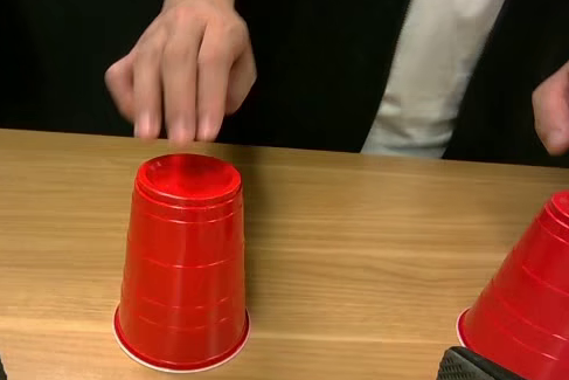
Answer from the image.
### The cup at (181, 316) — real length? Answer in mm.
132mm.

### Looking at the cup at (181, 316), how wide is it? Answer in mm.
71mm.

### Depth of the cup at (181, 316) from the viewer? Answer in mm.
260mm.

